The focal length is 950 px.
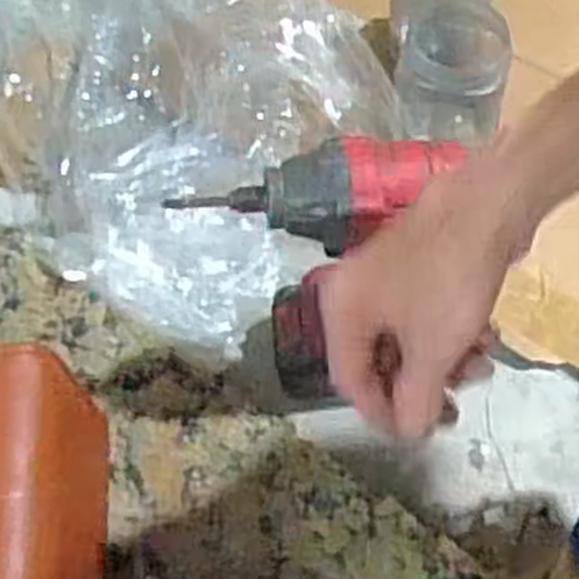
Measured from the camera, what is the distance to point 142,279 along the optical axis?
773 mm

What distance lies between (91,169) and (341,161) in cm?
33.9

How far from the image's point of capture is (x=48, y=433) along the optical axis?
54.8 centimetres

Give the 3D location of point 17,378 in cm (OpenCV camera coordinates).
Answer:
(-15.0, 4.7, 55.3)

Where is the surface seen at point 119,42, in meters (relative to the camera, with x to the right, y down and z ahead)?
(-0.168, -0.243, 0.930)

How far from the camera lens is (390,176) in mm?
552

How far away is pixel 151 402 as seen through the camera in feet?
2.386

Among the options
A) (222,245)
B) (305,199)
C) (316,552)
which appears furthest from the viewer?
(222,245)

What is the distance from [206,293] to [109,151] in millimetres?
163

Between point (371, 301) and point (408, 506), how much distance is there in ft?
1.131

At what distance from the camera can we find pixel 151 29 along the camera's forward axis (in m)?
0.921

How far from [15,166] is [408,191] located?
44.7 cm

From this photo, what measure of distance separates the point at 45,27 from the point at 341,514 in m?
0.580

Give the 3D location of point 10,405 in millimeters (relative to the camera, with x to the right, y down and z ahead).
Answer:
(-151, 61, 546)

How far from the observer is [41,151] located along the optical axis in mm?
874

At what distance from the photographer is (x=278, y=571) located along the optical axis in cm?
65.9

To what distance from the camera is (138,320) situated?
2.498 feet

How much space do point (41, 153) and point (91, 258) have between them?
0.158 meters

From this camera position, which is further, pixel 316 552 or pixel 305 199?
pixel 316 552

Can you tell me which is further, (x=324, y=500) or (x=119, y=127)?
(x=119, y=127)

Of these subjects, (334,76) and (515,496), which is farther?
(334,76)

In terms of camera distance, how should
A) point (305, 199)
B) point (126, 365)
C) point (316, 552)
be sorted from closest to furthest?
1. point (305, 199)
2. point (316, 552)
3. point (126, 365)

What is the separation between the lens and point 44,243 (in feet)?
2.721
